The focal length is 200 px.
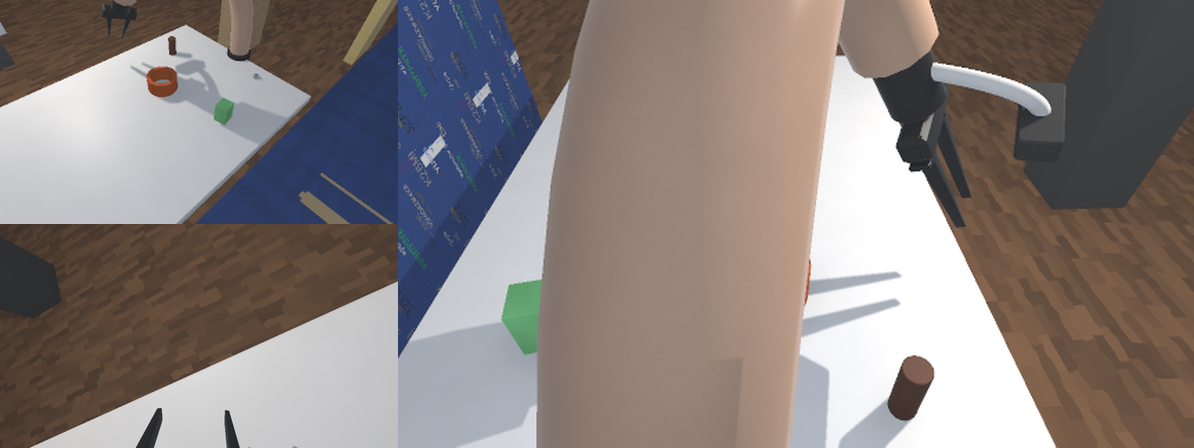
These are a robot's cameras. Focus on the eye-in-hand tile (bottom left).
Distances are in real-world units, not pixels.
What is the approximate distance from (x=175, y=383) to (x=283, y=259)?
3.014ft

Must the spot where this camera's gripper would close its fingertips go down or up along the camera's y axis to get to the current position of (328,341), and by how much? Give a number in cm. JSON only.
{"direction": "up", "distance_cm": 4.6}

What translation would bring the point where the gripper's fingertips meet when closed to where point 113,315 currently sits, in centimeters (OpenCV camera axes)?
(-49.1, -16.9, 103.1)

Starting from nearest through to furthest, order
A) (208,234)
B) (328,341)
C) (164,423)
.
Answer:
(328,341), (164,423), (208,234)

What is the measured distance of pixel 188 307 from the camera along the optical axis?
1031 mm

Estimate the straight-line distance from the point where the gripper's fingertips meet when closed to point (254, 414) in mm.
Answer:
103

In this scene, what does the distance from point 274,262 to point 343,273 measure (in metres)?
0.291

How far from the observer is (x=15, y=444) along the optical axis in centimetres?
118.7

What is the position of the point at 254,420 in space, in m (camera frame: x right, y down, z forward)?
(0.057, 0.087, 0.206)

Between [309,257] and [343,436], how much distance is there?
926mm

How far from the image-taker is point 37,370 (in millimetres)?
1252

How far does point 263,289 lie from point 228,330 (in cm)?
25.0

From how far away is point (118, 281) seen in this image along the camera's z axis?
3.938 feet

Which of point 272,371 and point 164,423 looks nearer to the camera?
point 272,371

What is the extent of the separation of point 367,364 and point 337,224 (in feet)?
3.280

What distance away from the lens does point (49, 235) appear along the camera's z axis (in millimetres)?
1478

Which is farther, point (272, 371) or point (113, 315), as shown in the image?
point (113, 315)

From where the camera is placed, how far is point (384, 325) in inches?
7.43

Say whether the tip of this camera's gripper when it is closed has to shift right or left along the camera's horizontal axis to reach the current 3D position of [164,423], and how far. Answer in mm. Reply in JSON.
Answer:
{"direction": "left", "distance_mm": 36}

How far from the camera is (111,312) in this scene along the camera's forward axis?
1.172 meters

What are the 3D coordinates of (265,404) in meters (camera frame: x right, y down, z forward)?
(0.069, 0.070, 0.205)

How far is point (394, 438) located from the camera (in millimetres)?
171

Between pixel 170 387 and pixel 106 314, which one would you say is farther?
pixel 106 314

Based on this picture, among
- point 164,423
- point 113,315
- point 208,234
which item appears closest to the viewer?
point 164,423

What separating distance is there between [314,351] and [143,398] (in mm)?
200

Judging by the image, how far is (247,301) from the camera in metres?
0.946

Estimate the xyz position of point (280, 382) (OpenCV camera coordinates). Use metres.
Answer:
(0.084, 0.048, 0.205)
